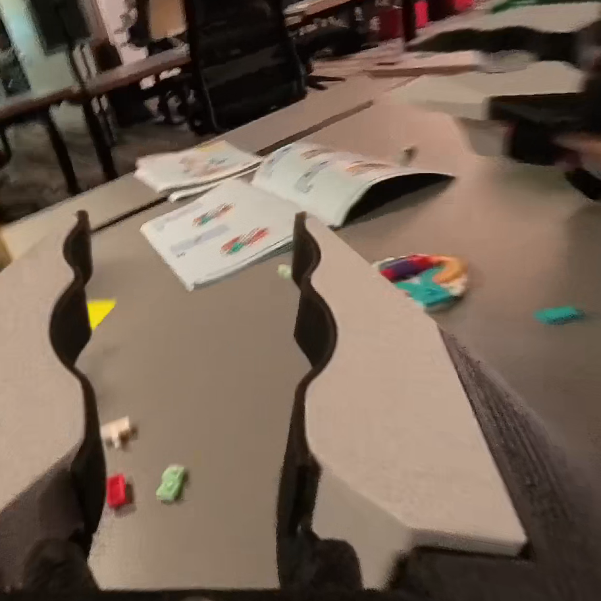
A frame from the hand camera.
the white brick at column 119, row 432–the spot at pixel column 95, row 18 distance: 520.7cm
range delta the spot at pixel column 203, row 316 minus the white brick at column 119, row 432: 8.9cm
the spot at pixel column 95, row 18 camera range: 439.3cm
viewer distance to the grey bench at column 594, row 426: 23.4cm
